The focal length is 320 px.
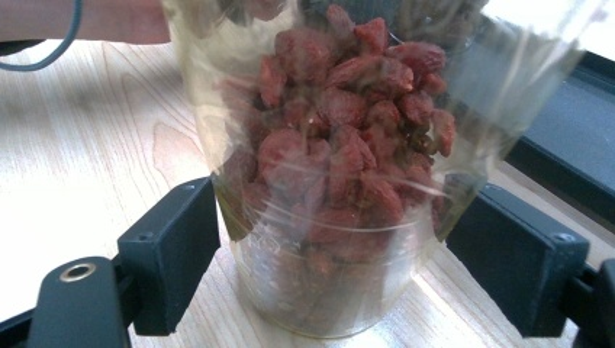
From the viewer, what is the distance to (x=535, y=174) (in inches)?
6.15

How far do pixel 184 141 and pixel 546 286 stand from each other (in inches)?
7.71

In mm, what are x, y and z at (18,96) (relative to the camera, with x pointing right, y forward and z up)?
(-211, 229, 57)

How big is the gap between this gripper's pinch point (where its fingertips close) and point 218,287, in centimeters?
7.2

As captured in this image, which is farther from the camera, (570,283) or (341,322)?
(341,322)

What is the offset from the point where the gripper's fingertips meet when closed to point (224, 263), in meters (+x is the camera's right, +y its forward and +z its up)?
(-0.047, 0.032, -0.034)

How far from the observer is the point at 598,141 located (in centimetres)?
15.7

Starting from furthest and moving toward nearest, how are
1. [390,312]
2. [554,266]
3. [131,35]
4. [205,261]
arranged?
[131,35], [390,312], [205,261], [554,266]

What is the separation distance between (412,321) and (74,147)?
218mm

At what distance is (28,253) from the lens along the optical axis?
149mm

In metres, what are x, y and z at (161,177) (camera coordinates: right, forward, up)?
(-0.084, 0.183, -0.002)

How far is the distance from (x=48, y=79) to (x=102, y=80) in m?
0.04

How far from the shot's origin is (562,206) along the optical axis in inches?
5.77

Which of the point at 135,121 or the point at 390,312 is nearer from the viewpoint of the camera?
the point at 390,312

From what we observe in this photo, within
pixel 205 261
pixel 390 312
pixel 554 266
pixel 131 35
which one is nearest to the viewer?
pixel 554 266

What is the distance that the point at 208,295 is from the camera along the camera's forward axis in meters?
0.14

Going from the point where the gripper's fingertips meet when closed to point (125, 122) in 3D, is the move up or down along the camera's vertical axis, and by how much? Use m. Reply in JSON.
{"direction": "up", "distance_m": 0.042}

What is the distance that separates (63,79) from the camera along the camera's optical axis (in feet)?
0.81

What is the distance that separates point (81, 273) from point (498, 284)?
93 mm

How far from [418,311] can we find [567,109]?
14.1cm

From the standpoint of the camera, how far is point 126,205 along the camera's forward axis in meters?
0.17

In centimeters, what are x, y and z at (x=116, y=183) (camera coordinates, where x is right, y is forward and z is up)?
(-10.9, 17.9, -0.6)

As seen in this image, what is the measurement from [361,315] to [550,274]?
0.05 metres

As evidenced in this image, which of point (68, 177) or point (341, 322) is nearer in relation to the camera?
point (341, 322)

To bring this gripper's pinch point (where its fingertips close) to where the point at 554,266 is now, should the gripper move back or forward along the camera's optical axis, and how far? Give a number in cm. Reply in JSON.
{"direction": "back", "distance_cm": 4.8}

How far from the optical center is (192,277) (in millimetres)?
82

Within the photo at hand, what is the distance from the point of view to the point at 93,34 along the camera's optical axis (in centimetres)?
18.9
